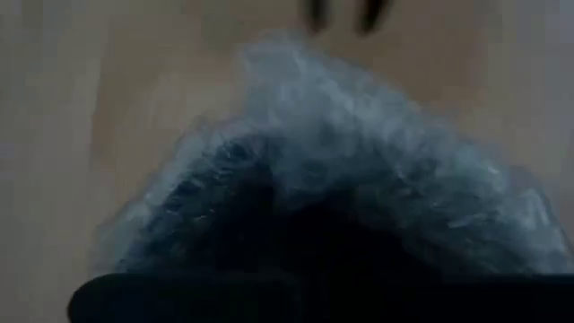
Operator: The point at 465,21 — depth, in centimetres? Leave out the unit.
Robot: 13.4
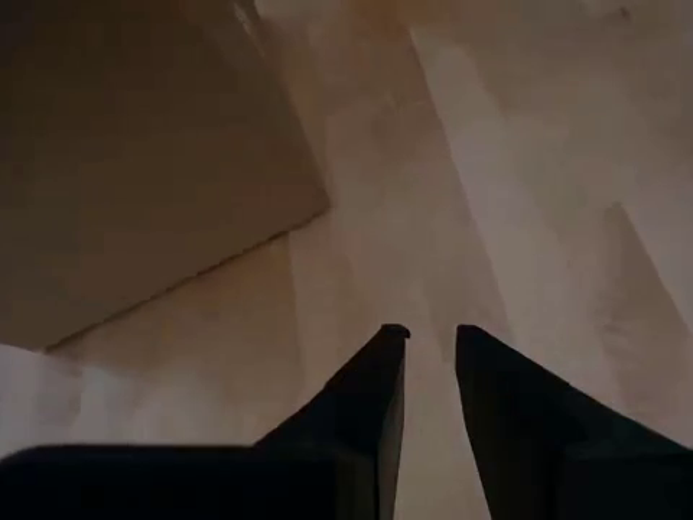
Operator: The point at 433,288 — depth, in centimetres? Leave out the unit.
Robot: 29.0
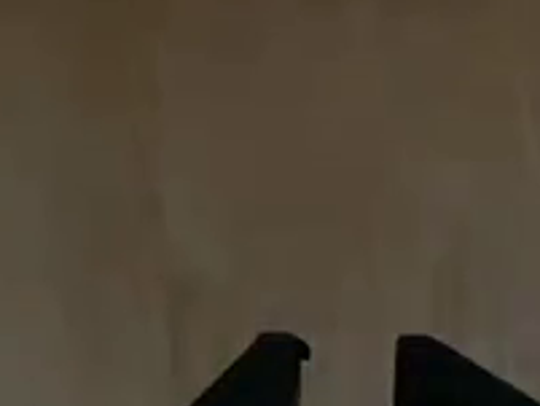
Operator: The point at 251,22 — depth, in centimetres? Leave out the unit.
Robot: 17.3
